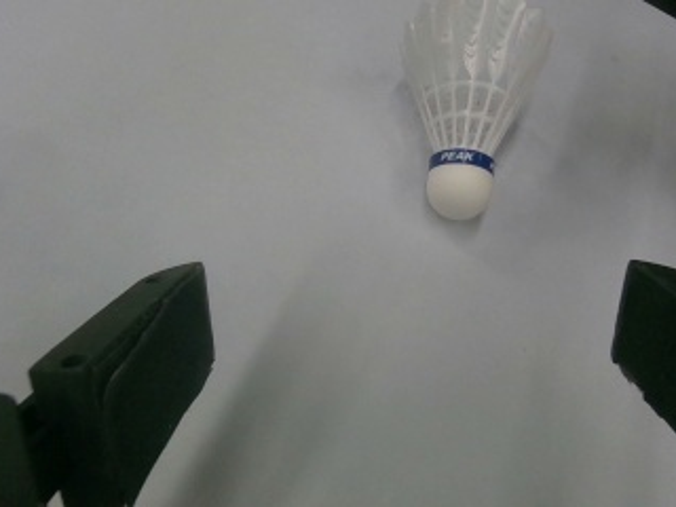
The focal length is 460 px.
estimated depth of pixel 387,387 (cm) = 15.1
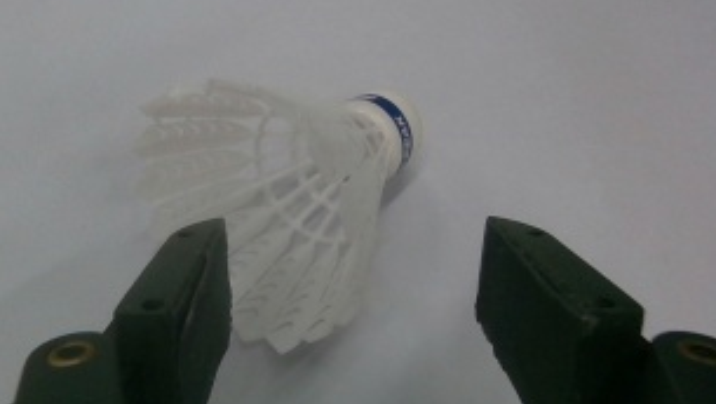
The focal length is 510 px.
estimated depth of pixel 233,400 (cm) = 11.8
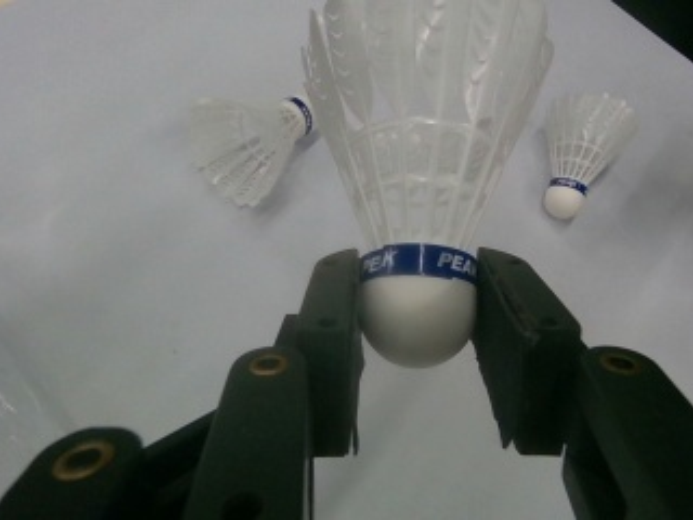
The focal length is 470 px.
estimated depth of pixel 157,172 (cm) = 28.7
